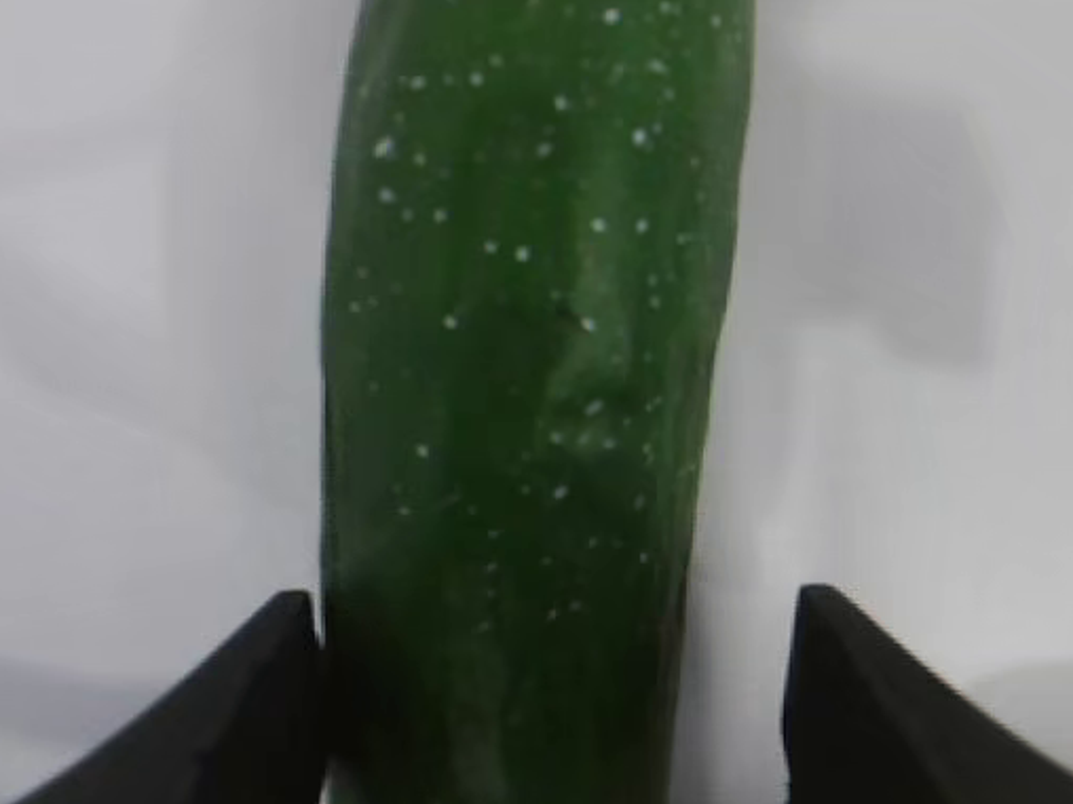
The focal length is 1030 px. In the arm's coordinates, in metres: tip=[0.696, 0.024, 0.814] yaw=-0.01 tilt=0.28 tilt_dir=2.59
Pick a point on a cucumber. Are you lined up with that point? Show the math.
Cucumber: at (524, 461)
Going straight down, the gripper lands at: (549, 660)
Offset right in the image ≈ 0.000 m
Offset up in the image ≈ 0.028 m
Image right, in the arm's axes = (cos(yaw), sin(yaw)) = (cos(-0.01), sin(-0.01)) = (1.000, -0.010)
Image up, in the arm's axes = (-sin(yaw), cos(yaw)) = (0.010, 1.000)
Move = offset right · image right + offset up · image up = 0.000 · (1.000, -0.010) + 0.028 · (0.010, 1.000) = (0.000, 0.028) m
Goal = tip + move = (0.696, 0.024) + (0.000, 0.028) = (0.696, 0.052) m
Distance to move = √(0.000² + 0.028²) = 0.028 m
Lined up (within 0.02 m)? 0.028 ≥ 0.02, so no
